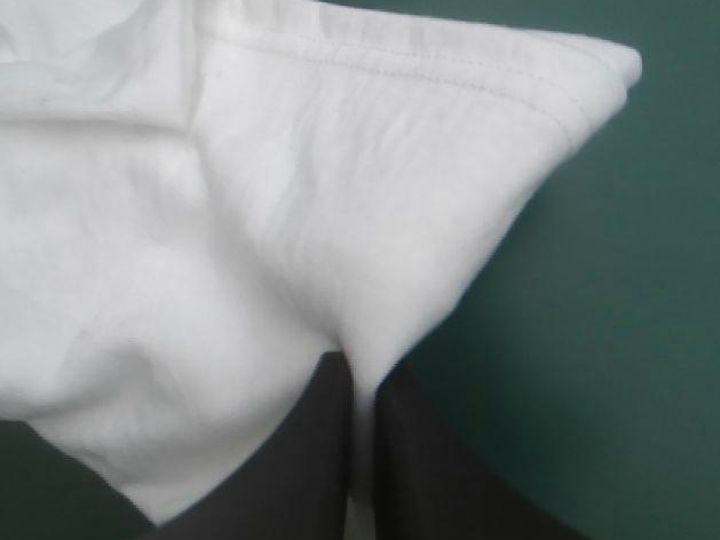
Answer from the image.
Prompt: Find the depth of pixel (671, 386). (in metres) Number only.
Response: 0.184

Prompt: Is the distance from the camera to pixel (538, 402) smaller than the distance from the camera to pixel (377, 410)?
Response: no

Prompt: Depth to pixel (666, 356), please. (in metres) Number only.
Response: 0.185

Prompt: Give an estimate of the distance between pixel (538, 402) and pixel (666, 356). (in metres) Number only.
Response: 0.043

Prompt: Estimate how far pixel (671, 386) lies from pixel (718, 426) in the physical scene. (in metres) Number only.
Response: 0.018

